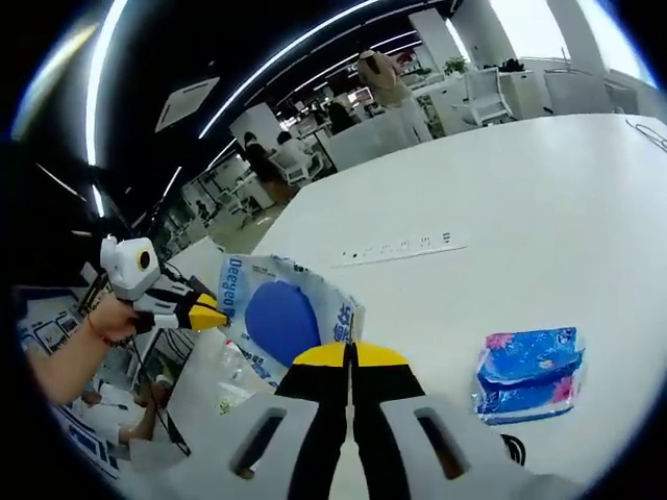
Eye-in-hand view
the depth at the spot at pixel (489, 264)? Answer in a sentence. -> That's 0.29 m.
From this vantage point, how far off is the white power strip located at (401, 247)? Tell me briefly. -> About 0.43 m from the camera.
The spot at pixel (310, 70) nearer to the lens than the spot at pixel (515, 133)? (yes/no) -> No.
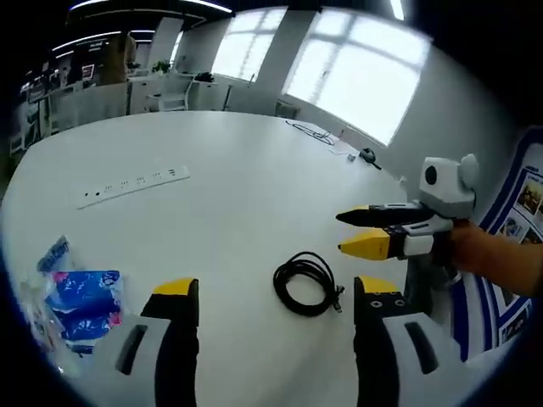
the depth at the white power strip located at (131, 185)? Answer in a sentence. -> That's 0.30 m.
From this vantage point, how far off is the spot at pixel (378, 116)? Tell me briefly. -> About 1.73 m from the camera.
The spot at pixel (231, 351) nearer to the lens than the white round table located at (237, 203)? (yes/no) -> Yes.
